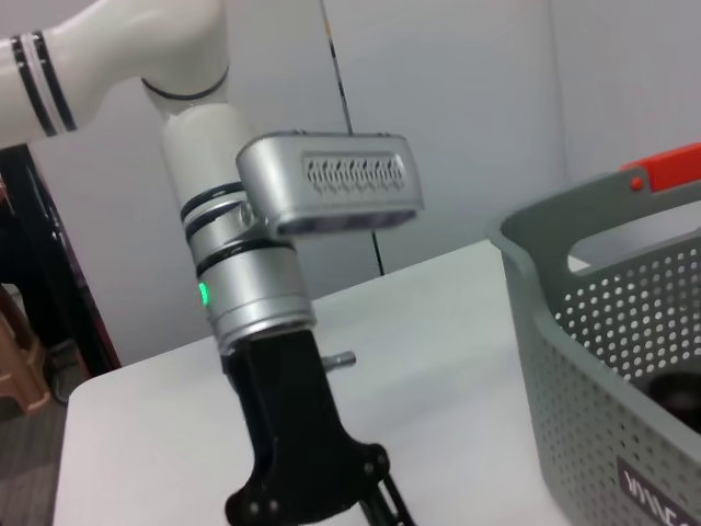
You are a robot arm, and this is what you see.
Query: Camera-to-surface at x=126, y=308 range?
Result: 92.9 centimeters
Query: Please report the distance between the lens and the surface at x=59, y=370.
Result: 290.0 centimeters
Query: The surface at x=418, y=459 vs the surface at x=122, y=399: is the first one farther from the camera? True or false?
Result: false
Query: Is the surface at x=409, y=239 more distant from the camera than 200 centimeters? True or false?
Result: false
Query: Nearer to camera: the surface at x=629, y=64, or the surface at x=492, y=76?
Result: the surface at x=629, y=64
